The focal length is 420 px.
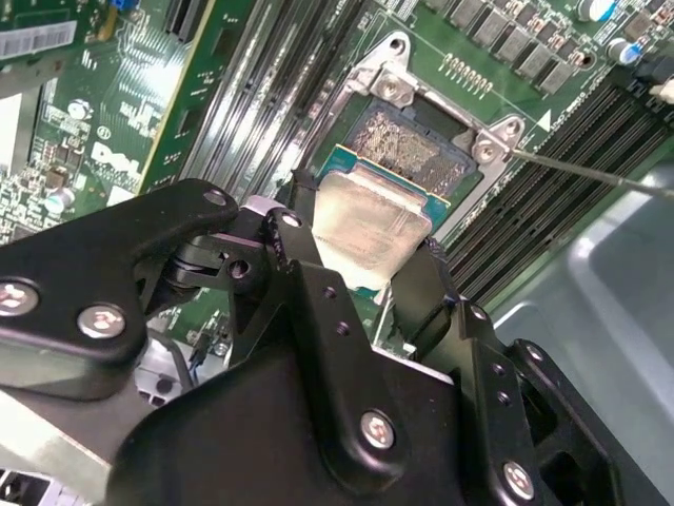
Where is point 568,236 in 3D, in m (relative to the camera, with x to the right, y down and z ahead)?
(0.108, -0.007, 0.192)

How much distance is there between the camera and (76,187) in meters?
0.182

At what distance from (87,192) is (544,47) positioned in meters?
0.191

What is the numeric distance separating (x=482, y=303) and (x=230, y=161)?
5.59 inches

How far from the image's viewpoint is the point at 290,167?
174 mm

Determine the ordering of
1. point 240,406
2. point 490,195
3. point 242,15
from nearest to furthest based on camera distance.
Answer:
point 240,406
point 242,15
point 490,195

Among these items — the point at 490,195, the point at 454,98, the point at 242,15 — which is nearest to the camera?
the point at 242,15

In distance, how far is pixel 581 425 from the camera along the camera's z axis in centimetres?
9.2

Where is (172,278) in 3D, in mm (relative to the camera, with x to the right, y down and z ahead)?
(-37, 6, 95)

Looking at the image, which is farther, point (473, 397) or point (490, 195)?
point (490, 195)

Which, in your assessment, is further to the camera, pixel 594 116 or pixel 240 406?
pixel 594 116

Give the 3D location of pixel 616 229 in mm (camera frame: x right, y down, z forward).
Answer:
(124, -10, 182)

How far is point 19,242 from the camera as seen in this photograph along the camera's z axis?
64 millimetres

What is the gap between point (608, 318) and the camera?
0.165 metres

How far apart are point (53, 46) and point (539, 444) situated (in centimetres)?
16.2

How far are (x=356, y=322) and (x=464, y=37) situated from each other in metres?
0.117

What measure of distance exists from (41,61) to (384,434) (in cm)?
13.9

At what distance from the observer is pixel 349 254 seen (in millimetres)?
151

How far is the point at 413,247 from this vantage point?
0.149m

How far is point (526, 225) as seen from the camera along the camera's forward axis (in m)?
0.188

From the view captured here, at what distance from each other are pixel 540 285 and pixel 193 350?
0.612 ft

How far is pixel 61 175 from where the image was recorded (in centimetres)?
17.5

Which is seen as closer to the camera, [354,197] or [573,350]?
[354,197]
